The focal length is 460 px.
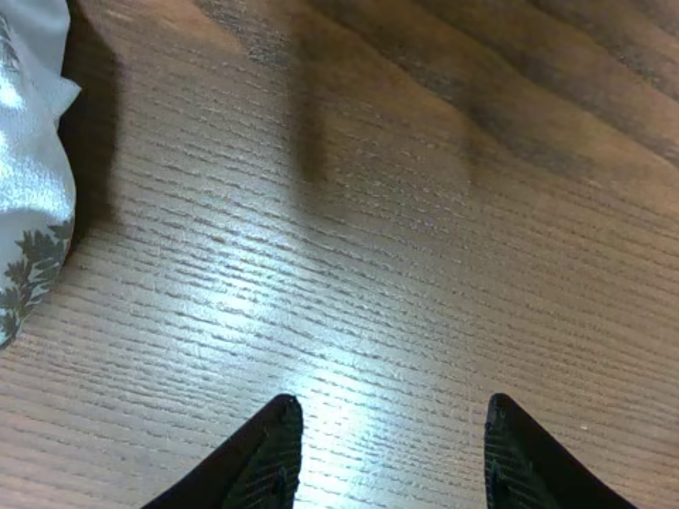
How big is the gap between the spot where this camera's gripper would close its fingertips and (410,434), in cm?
7.8

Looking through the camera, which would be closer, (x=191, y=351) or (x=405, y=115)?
(x=405, y=115)

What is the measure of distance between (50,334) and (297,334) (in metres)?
0.077

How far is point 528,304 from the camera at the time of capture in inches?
5.78

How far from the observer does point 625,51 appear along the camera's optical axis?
4.78 inches

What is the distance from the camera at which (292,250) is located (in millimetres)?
142

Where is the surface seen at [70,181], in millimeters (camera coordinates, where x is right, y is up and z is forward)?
(-64, 18, 117)

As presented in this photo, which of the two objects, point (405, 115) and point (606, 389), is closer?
point (405, 115)

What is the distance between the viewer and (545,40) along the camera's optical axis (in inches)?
4.77

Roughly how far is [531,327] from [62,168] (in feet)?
0.464

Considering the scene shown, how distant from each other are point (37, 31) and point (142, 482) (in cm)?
14.6

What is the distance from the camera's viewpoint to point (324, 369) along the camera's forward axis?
0.155m

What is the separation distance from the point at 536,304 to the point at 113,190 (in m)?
0.134

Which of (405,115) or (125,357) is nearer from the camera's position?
(405,115)

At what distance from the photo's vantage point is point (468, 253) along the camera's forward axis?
0.141 m

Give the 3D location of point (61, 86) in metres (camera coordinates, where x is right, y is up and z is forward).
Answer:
(-0.070, 0.043, 0.123)

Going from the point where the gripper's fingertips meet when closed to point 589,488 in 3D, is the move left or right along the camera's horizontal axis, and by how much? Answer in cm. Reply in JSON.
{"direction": "right", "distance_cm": 2.4}

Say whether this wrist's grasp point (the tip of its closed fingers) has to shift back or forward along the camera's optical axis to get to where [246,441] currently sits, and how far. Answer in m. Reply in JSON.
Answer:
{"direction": "back", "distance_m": 0.020}

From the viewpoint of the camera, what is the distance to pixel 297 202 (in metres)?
0.137

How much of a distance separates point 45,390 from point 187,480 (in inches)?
4.76

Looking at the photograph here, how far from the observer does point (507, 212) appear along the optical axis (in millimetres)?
137

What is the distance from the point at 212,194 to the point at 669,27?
138 millimetres

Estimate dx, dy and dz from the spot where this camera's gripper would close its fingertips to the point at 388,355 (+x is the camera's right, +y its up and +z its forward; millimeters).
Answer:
(8, 0, 58)

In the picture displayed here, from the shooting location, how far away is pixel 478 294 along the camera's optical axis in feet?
0.478

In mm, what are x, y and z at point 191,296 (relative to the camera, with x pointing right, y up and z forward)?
(-45, -13, 147)
